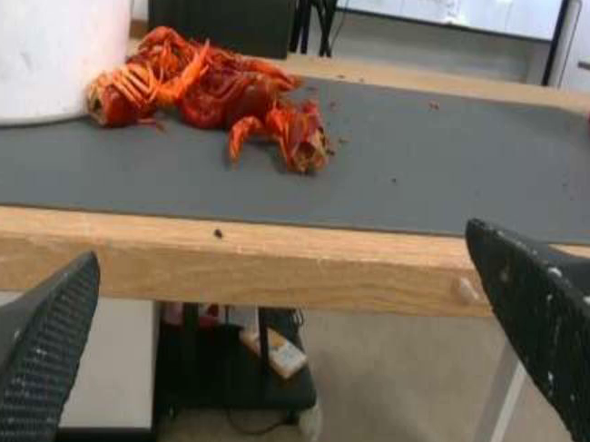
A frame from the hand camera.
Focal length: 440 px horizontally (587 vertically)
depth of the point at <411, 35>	3.10m
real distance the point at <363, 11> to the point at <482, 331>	1.57m
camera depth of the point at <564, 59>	3.11m
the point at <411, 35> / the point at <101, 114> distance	3.10m
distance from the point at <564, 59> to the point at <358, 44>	1.35m
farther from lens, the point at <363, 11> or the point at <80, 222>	the point at <363, 11>
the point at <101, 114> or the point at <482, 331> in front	the point at <101, 114>
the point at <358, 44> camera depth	3.03m
